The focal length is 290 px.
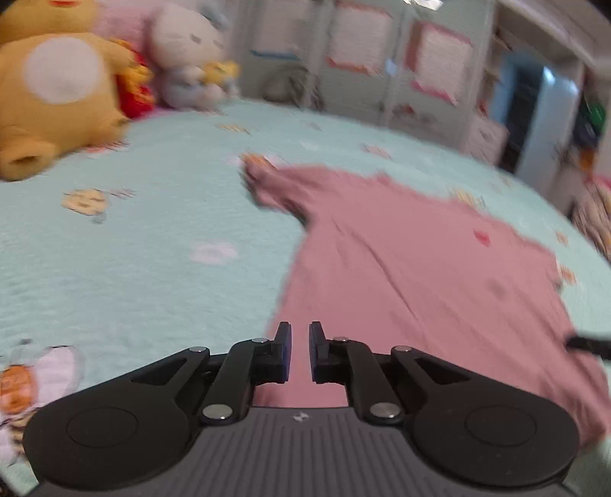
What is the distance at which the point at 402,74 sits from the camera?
1874mm

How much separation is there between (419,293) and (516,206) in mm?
837

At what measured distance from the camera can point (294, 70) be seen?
2.03m

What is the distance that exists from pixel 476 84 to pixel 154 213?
261.5cm

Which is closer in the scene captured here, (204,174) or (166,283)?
(166,283)

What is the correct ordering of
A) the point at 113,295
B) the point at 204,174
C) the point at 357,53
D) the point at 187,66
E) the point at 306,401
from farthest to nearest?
1. the point at 357,53
2. the point at 187,66
3. the point at 204,174
4. the point at 113,295
5. the point at 306,401

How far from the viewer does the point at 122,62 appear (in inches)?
23.06

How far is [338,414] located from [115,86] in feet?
3.86

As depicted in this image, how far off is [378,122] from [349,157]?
5.773ft

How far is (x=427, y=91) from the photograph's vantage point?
6.242 ft

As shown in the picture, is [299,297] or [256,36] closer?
[299,297]

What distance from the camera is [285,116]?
1125mm

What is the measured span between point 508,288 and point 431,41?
93.13 inches

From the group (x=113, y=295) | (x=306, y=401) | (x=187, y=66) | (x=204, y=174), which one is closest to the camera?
(x=306, y=401)

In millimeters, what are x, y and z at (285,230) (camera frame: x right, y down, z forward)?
(-19, -39, 375)

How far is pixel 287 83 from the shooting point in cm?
210.3

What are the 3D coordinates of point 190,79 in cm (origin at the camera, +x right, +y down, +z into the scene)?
(-47.6, -78.0, 98.4)

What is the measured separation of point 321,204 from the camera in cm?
43.5

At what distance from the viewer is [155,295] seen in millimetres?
242

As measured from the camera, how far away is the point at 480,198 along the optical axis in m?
0.74

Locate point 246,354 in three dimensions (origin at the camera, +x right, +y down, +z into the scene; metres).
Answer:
(-0.019, 0.033, 0.096)

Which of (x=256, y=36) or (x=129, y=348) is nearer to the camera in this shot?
(x=129, y=348)

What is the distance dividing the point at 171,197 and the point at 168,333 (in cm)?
25.6
